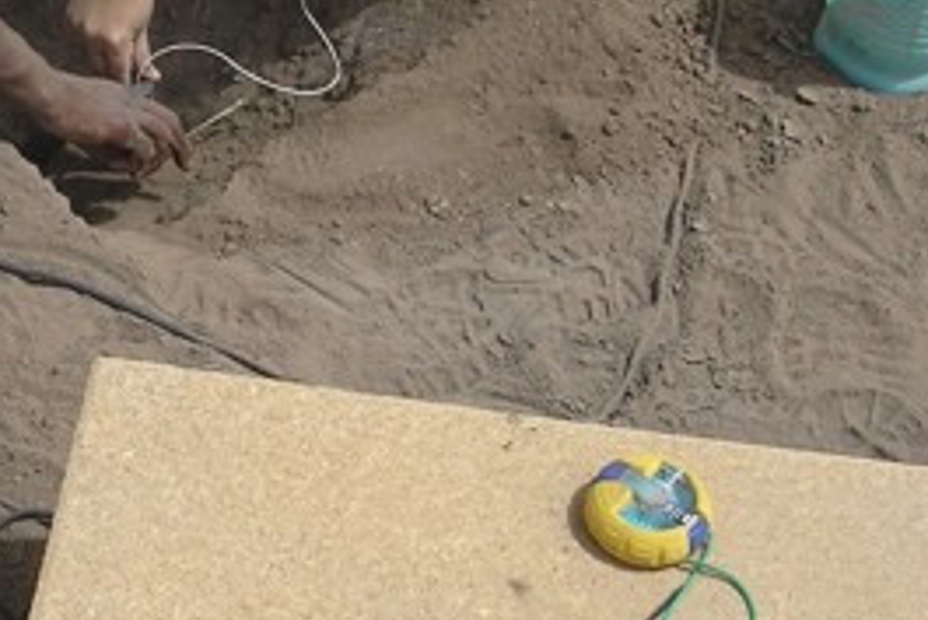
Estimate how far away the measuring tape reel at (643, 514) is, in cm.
225.8
